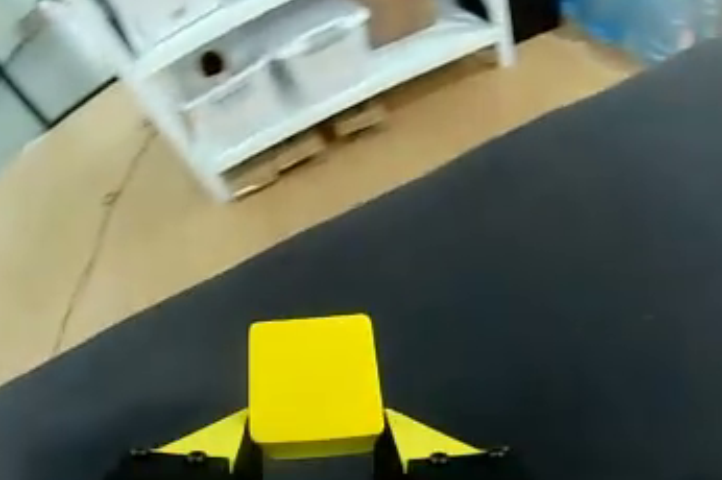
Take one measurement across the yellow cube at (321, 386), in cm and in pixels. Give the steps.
Real size: about 3.1 cm
Edges: (249, 392), (378, 383)
Size in the image = sqrt((378 - 249)^2 + (392 - 383)^2) = 129 px
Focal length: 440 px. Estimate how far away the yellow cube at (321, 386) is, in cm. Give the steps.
Distance from the camera = focal length * real size / size in the image = 440 * 3.1 / 129 = 10.6 cm
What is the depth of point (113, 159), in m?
1.95
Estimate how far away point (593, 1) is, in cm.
119.6
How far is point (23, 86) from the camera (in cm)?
240.3
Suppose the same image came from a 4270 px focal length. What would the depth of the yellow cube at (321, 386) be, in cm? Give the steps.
Distance from the camera = focal length * real size / size in the image = 4270 * 3.1 / 129 = 102.6 cm
